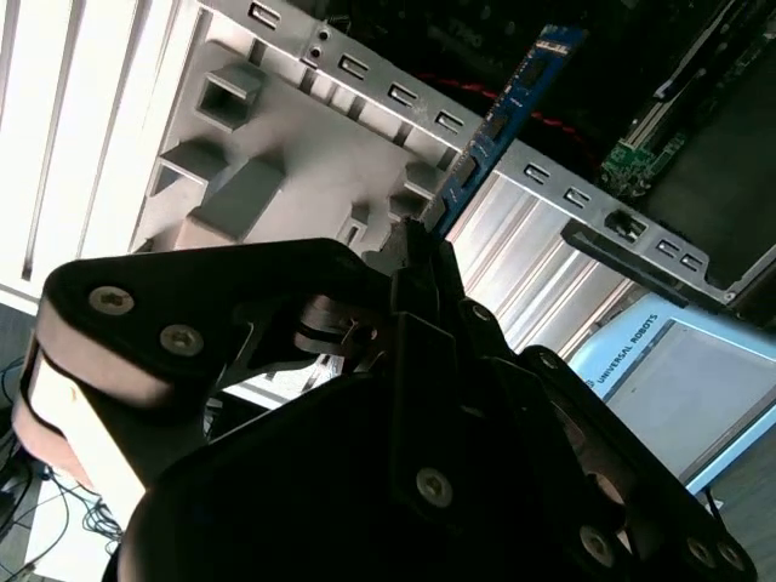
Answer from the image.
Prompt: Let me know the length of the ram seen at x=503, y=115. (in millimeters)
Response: Roughly 72mm.

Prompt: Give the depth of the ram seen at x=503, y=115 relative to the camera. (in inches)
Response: Roughly 5.9in.

